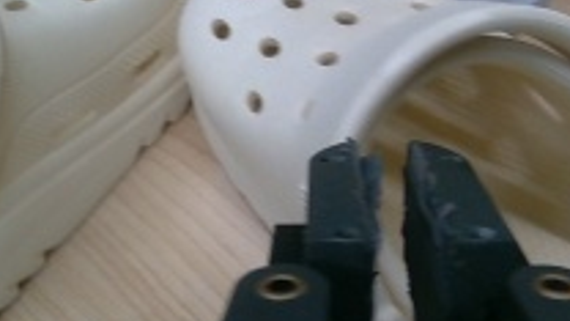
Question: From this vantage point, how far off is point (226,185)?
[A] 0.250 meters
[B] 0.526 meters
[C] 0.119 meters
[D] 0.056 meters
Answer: A

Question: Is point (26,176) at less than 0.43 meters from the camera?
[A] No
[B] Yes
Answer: B

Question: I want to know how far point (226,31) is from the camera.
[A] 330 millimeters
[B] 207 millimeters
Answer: B

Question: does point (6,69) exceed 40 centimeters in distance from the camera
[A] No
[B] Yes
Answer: A

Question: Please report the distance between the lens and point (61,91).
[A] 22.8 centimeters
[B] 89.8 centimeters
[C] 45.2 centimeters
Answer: A

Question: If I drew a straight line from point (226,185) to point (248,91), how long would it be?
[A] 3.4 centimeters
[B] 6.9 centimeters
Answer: B

